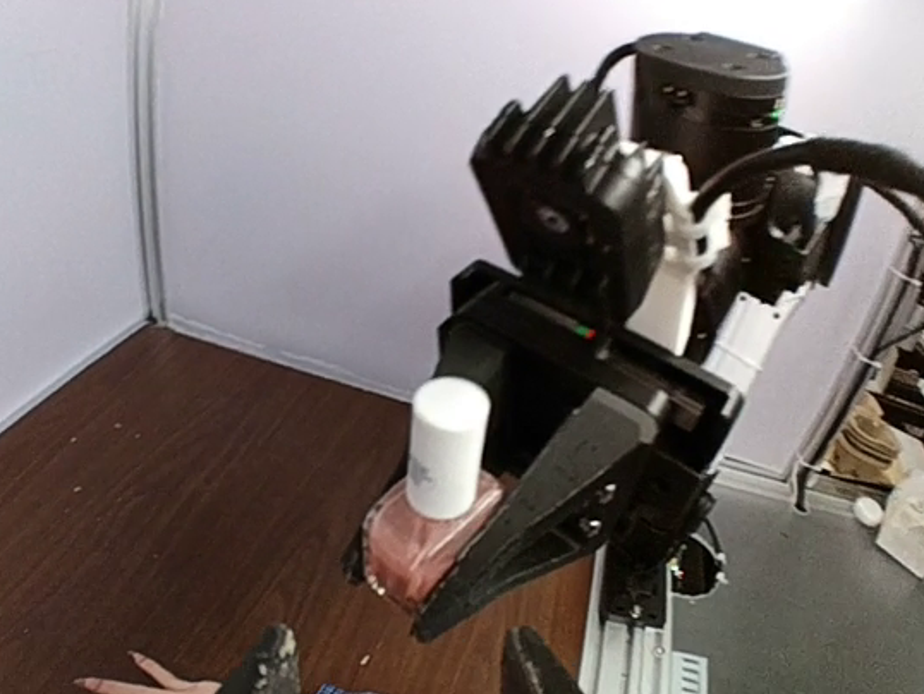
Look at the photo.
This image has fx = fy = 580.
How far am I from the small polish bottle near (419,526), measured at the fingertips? The fingertips are 4.3 centimeters from the small polish bottle near (419,526).
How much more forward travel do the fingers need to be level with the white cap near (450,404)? About 4.0 centimeters.
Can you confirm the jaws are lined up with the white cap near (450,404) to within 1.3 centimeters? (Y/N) N
